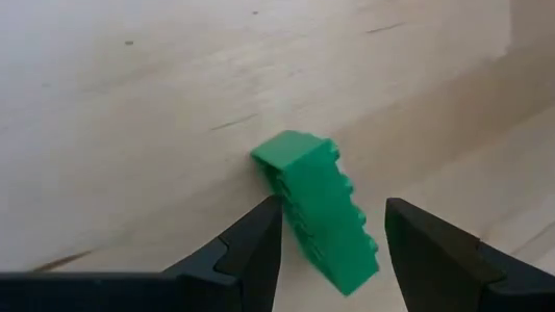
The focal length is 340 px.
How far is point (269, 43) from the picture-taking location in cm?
13.7

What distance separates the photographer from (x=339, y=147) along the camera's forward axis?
0.16 metres

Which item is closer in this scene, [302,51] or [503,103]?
[302,51]

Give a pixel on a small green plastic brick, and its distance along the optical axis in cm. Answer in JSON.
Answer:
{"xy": [321, 206], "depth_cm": 12.4}

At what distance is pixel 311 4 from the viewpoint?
0.14 m

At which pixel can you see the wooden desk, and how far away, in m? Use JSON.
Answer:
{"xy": [115, 78], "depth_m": 0.118}

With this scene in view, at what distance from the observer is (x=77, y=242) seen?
0.405 feet

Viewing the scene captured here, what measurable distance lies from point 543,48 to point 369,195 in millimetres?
161

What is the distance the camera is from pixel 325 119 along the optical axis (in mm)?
155

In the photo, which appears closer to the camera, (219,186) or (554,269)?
(219,186)

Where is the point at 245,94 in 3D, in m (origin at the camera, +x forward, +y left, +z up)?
(0.138, 0.013, 0.025)

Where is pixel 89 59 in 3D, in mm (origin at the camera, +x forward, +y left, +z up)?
(114, 62, 32)

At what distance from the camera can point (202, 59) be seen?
12.8cm

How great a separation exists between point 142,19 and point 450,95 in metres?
0.16

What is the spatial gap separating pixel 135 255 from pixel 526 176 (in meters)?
0.25

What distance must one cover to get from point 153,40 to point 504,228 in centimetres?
25.1

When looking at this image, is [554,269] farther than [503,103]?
Yes

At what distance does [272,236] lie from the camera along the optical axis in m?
0.09

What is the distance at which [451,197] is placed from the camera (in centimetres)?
20.1
